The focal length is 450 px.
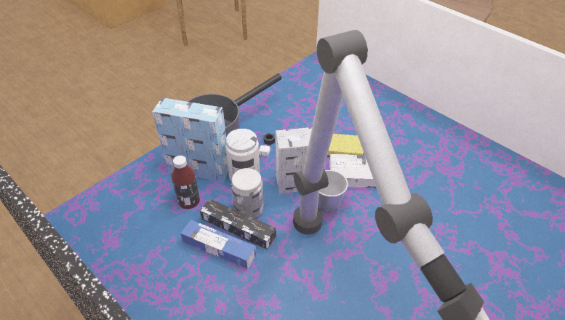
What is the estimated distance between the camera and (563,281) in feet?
3.416

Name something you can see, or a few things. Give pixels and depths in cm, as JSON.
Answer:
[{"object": "jar", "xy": [241, 151], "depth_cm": 113.8}, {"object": "box", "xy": [193, 137], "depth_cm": 114.0}, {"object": "bottle", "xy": [185, 183], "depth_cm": 111.2}]

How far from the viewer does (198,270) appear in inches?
41.66

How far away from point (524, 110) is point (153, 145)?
5.447 ft

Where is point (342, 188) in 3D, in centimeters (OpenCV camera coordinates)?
(15.6, 7.2, 116.4)

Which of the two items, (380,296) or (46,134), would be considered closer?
(380,296)

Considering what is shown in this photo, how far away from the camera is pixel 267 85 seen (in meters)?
1.372

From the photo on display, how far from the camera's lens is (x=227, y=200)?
47.39 inches

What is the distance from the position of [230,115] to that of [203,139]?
0.904 feet

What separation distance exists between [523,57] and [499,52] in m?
0.065

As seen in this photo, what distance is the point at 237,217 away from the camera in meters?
1.118

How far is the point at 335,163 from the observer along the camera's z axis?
49.12 inches

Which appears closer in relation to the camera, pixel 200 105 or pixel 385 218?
pixel 385 218

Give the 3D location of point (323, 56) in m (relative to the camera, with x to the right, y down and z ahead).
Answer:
(0.065, -0.164, 0.715)

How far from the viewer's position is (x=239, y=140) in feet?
3.783

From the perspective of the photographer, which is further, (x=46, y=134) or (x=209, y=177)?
(x=46, y=134)

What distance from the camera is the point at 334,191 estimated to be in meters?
1.201

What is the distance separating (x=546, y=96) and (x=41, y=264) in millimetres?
1846
